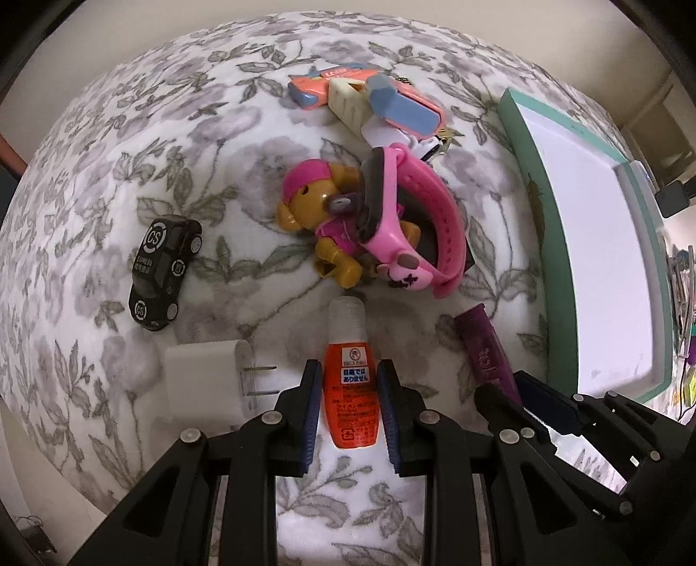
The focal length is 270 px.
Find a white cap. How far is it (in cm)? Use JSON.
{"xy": [346, 311], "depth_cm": 13.3}
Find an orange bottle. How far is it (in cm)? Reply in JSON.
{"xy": [351, 405], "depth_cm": 11.4}
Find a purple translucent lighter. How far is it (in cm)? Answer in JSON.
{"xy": [474, 329], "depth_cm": 13.4}
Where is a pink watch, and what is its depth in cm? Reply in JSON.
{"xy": [390, 167], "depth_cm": 9.2}
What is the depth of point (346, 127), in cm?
17.1
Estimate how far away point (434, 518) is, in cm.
4.2
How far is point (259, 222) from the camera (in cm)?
15.3
